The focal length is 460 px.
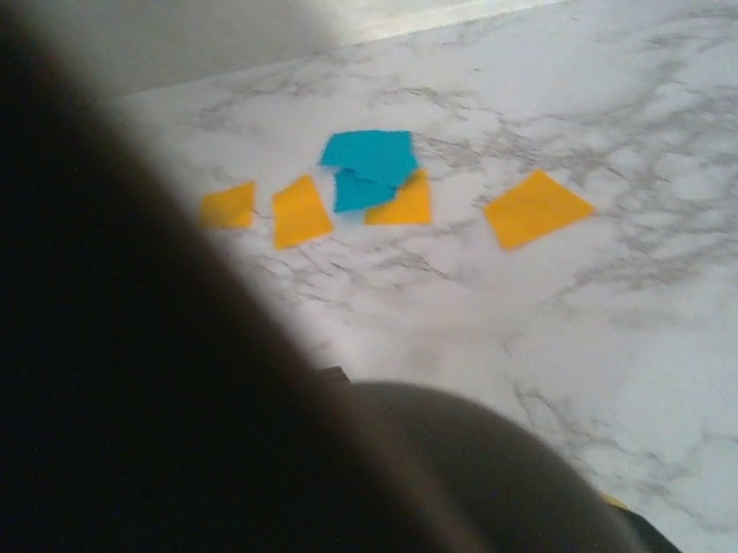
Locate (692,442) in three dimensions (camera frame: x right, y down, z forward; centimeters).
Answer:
(16.4, 8.2, 22.7)

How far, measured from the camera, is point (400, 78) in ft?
1.34

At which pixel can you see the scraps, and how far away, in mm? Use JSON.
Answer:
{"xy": [367, 173], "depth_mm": 367}

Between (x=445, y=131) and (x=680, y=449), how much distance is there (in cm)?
26.5

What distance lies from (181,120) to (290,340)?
0.31 meters

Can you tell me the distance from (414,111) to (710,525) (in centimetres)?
33.5

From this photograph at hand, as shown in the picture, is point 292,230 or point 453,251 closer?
point 453,251

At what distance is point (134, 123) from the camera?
519 mm

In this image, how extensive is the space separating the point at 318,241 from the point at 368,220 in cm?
4.3

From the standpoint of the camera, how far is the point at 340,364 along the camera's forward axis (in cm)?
30.8

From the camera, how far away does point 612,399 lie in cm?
24.7

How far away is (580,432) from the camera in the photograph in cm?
24.5

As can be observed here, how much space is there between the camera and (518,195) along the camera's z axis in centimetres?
31.9

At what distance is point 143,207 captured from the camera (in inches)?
17.58

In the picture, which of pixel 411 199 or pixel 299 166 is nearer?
pixel 411 199

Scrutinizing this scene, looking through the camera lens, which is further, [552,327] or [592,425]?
[552,327]

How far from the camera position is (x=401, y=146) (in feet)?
1.22

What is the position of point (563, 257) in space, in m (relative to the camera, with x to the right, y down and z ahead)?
(0.125, -0.015, 0.290)
